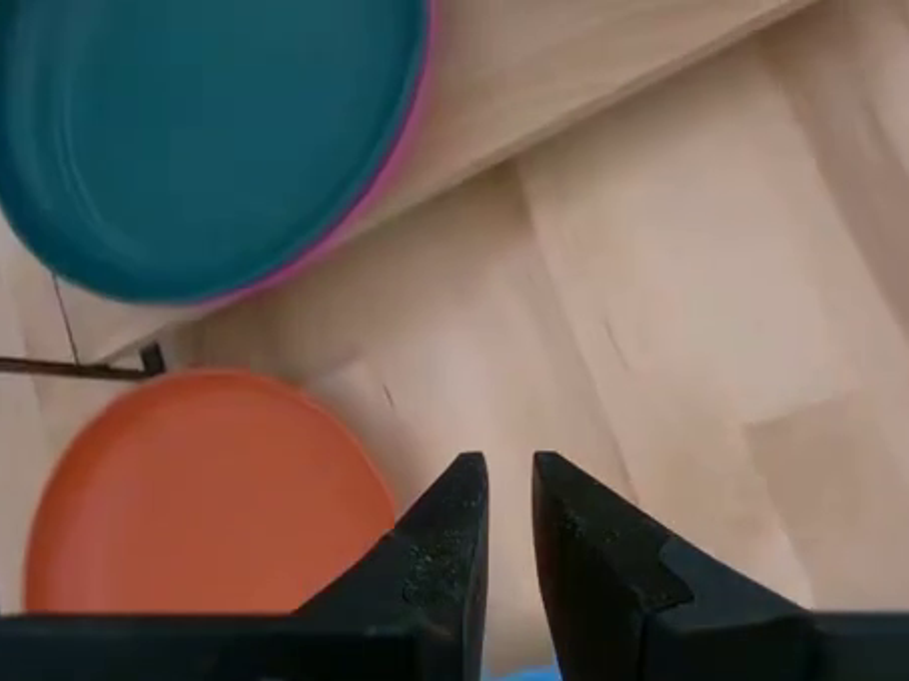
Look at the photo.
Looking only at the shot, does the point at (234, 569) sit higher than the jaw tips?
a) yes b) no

b

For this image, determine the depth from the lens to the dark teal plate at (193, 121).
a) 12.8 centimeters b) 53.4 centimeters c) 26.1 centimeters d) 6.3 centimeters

c

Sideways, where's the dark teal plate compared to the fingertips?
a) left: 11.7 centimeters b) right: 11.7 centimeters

a

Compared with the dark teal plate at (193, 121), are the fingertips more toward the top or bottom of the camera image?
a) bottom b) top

a

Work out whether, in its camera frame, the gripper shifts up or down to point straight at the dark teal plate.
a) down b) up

b

